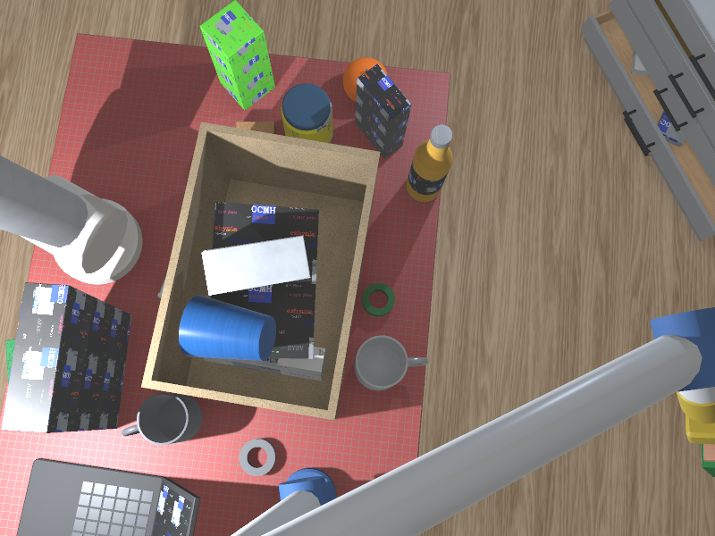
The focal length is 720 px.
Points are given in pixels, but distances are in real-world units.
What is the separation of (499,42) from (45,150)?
4.424 ft

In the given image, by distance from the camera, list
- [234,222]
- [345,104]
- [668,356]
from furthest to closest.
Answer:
[345,104]
[234,222]
[668,356]

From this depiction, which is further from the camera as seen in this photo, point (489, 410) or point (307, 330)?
point (489, 410)

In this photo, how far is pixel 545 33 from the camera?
6.997 feet

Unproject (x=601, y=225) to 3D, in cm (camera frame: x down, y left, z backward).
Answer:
(-11.9, -68.8, -201.8)

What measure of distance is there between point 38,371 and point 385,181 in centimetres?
63.2

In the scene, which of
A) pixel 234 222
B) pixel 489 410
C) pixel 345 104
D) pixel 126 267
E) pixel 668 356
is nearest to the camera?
pixel 668 356

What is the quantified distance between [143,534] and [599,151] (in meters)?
1.59

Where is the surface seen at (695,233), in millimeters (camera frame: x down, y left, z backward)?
(-96, -947, -2007)

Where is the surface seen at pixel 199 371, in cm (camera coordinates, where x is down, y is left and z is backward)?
(16.8, 25.7, -117.0)

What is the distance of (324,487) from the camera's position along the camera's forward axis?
1.00m

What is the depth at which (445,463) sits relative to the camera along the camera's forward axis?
21.46 inches

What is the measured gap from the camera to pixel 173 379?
107.5 cm

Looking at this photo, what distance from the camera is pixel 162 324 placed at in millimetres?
967

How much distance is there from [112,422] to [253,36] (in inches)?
25.04

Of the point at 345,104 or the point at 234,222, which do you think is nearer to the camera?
the point at 234,222

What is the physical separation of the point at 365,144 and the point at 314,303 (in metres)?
0.34

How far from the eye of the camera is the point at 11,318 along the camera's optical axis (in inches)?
75.97

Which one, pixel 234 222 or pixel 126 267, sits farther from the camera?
pixel 126 267

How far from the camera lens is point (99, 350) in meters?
1.04

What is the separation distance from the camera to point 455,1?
7.045ft

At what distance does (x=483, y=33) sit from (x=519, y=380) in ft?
3.35

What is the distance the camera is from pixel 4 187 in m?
0.81
